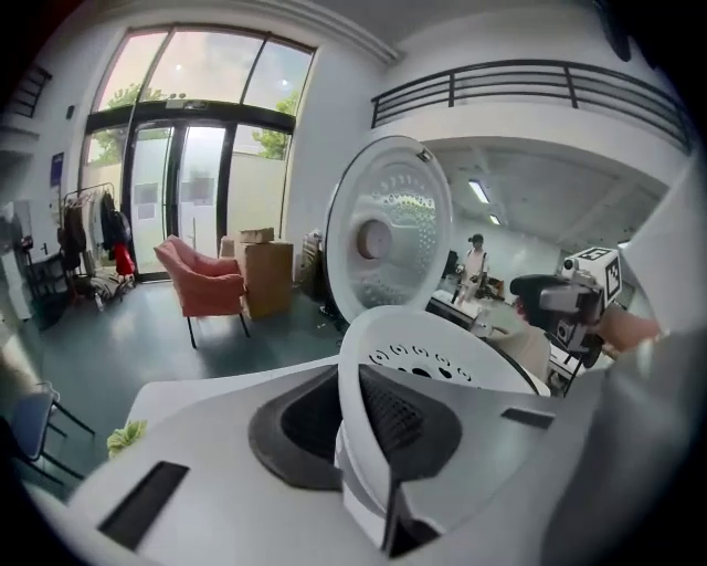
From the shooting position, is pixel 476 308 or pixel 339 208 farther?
pixel 476 308

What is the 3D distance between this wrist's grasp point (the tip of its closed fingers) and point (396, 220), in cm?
17.0

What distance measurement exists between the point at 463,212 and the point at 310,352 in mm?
6685

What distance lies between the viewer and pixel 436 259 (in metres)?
0.291

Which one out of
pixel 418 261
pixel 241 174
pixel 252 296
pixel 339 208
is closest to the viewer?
pixel 339 208

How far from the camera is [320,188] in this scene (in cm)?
256.4

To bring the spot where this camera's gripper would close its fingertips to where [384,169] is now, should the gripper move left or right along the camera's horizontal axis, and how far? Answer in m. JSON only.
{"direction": "right", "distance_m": 0.033}

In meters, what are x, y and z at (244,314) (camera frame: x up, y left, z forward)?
(-0.357, 1.157, 1.675)

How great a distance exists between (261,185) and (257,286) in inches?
69.88

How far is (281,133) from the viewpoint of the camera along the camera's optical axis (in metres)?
2.019

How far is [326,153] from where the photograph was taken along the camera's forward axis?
234.3 cm

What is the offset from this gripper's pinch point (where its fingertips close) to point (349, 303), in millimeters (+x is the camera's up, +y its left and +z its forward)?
(31, 6, 70)

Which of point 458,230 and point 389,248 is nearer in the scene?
point 389,248

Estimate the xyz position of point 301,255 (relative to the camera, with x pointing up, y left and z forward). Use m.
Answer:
(0.425, 0.746, 2.562)

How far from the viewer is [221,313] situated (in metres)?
1.197

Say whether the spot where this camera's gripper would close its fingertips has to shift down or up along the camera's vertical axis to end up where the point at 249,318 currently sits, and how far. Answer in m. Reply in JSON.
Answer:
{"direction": "down", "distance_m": 0.341}

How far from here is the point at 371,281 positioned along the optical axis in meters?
0.205

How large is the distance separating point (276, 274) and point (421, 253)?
1689mm

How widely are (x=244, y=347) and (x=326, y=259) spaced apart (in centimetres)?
154.7

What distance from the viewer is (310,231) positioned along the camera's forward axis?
2756 mm

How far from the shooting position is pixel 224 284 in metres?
1.124

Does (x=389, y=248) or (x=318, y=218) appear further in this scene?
(x=318, y=218)

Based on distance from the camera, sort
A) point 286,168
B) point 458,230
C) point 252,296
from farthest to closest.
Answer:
point 458,230
point 286,168
point 252,296

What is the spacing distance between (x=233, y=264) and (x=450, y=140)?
2862 millimetres

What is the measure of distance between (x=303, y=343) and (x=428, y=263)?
146.5 cm

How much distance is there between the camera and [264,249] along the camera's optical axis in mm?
1496

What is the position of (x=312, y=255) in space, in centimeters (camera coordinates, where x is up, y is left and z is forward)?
(35.3, 47.4, 214.3)
